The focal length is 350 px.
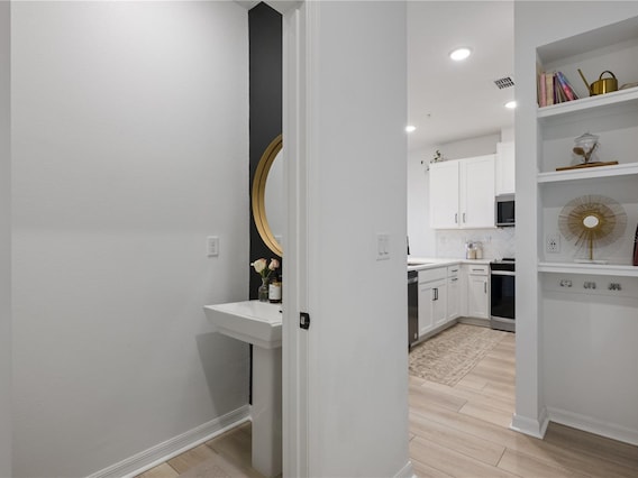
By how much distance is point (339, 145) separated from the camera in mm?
1385

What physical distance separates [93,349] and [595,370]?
2.95 meters

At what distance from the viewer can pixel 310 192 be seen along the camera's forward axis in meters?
1.27

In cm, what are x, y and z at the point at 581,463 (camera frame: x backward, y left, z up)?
(-195, -144, -124)

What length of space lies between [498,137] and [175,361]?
5382mm

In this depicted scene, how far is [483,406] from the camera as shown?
261 cm

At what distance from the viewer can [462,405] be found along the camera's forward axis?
8.64ft

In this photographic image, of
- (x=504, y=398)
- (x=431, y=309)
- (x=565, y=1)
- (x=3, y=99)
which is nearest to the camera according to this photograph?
(x=3, y=99)

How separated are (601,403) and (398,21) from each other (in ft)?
8.47

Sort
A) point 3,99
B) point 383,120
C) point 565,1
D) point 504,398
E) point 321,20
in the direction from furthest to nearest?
point 504,398 → point 565,1 → point 383,120 → point 321,20 → point 3,99

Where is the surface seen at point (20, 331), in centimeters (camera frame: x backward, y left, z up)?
(-152, 132, -41)

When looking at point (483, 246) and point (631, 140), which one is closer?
point (631, 140)

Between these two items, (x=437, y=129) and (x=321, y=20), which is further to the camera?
(x=437, y=129)

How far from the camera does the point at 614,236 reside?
221cm

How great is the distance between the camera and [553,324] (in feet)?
7.94

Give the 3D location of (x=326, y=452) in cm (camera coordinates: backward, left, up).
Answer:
(-132, -3, -81)

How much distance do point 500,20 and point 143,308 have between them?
322 cm

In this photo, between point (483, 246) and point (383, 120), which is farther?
point (483, 246)

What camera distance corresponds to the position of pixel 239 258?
2.42 metres

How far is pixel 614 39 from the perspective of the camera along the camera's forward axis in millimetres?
2171

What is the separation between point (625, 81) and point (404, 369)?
222 cm

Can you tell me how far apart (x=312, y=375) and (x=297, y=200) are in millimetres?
647

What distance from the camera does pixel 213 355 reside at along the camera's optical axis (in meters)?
2.26
